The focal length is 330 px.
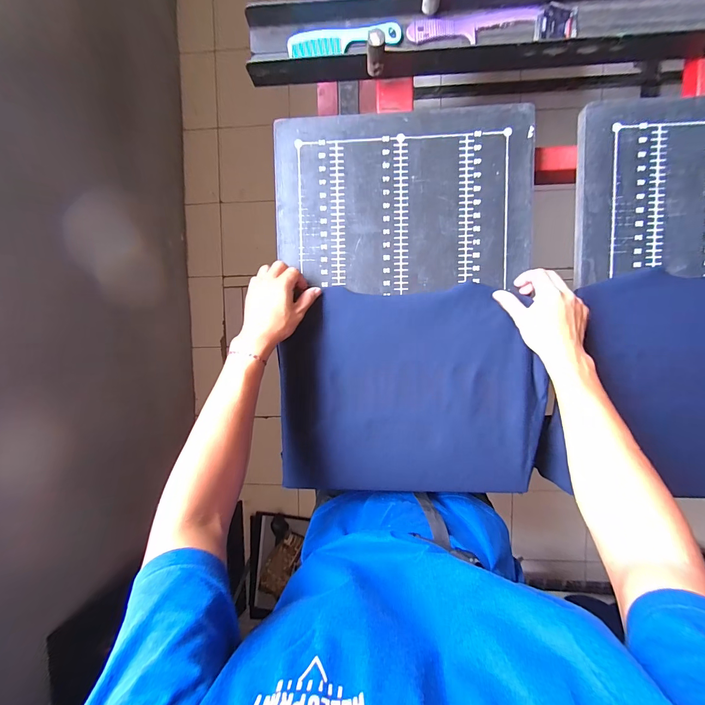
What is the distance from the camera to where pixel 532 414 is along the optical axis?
52.2 centimetres

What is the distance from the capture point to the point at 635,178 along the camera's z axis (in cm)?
49.1

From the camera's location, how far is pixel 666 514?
0.332 m

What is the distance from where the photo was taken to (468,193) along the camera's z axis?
19.90 inches

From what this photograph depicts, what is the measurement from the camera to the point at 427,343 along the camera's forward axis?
0.520 meters

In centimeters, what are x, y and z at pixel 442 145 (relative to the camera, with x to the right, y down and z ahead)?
(13.9, -31.9, 50.3)

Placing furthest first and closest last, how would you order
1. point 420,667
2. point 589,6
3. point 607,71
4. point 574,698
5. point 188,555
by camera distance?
1. point 607,71
2. point 589,6
3. point 188,555
4. point 420,667
5. point 574,698

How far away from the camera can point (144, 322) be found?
1.303 metres

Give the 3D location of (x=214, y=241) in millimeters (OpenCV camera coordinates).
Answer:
(-619, -499, 1470)

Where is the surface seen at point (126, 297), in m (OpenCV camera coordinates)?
(-0.838, -0.205, 1.212)

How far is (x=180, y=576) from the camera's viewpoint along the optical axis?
0.912ft

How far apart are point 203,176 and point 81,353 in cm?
90.9

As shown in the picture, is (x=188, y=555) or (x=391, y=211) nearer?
(x=188, y=555)

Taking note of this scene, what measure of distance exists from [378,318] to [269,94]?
4.699ft

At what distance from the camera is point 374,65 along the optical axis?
1.569 ft

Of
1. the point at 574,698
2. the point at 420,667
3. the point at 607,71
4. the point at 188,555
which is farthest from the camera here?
the point at 607,71

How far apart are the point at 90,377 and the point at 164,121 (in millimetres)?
1071

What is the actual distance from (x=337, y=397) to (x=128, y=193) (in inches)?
48.66

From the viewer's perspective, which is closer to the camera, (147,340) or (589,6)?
(589,6)

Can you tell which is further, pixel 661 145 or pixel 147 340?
pixel 147 340

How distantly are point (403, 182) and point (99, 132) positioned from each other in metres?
1.145

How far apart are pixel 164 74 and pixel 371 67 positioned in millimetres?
1362

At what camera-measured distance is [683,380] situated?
1.689ft
